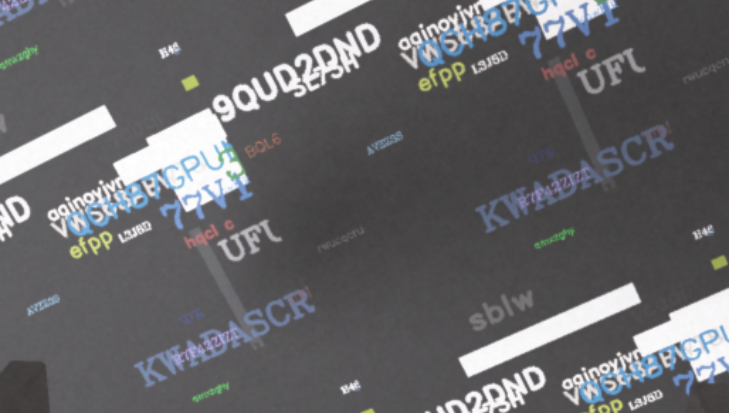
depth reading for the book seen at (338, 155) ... 14.0 cm
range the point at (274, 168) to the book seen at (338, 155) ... 1.0 cm
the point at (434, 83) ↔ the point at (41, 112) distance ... 5.7 cm
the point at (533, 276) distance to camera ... 14.5 cm
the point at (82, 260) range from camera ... 14.6 cm
